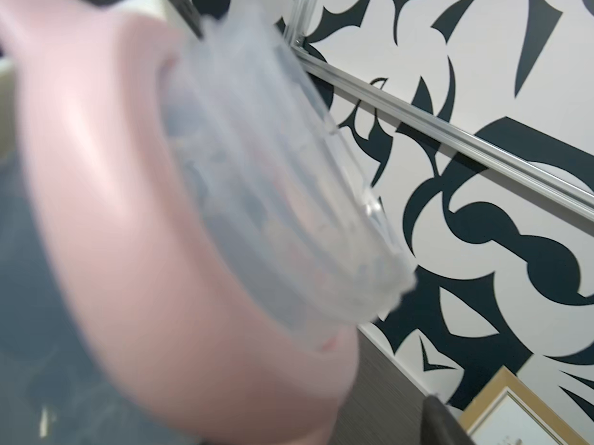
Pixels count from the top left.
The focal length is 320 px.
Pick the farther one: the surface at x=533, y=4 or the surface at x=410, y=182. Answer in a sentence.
In terms of distance to the camera, between the surface at x=533, y=4 and the surface at x=410, y=182 the larger belongs to the surface at x=410, y=182.
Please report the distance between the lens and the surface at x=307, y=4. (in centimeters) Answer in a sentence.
The camera is separated from the surface at x=307, y=4 by 70.7 centimetres.
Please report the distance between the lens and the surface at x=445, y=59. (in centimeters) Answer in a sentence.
The estimated depth of the surface at x=445, y=59 from the camera is 52.6 centimetres.
